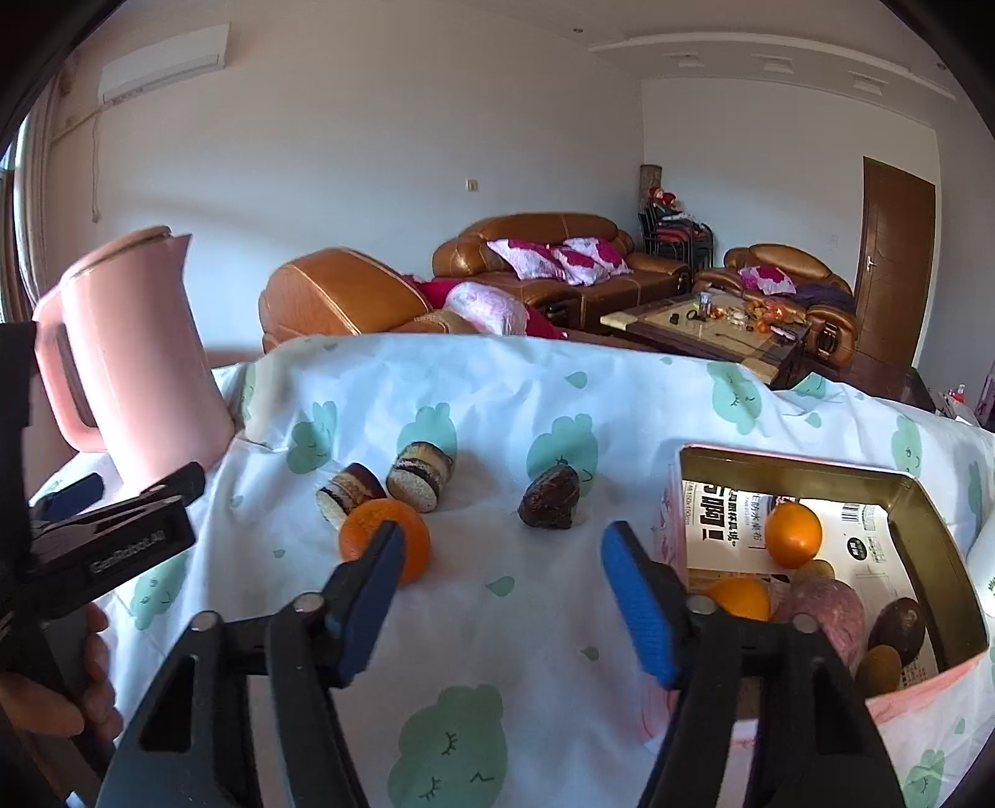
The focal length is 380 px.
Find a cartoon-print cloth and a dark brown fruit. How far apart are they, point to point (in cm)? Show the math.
Cartoon-print cloth: pixel (499, 691), depth: about 13.1 cm
Dark brown fruit: pixel (551, 500), depth: about 19.3 cm
Difference in the image plane: about 7.7 cm
Depth difference = 19.3 - 13.1 = 6.2 cm
Distance = sqrt(difference in the image plane^2 + depth difference^2) = sqrt(7.7^2 + 6.2^2) = 9.9 cm
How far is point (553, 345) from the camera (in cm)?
26.4
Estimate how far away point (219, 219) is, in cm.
142.2
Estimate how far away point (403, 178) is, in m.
2.060
